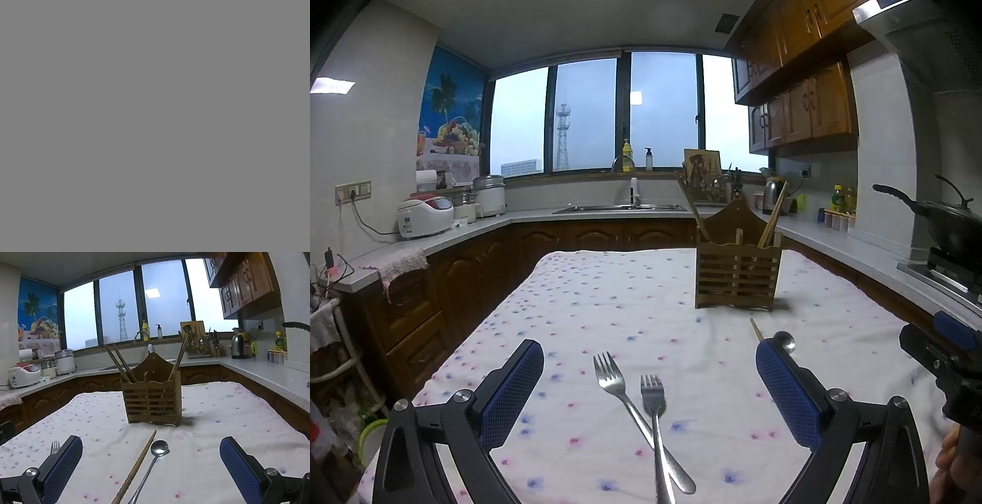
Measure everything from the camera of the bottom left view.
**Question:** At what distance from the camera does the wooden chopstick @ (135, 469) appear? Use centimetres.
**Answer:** 25 cm

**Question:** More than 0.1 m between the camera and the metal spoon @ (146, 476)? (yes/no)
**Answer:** yes

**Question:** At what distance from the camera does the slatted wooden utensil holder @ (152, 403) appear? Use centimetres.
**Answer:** 42 cm

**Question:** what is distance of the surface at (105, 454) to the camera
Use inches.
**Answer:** 12 in

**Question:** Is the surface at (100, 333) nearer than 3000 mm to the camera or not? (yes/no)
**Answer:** yes

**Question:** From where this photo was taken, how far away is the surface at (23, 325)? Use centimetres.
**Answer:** 149 cm

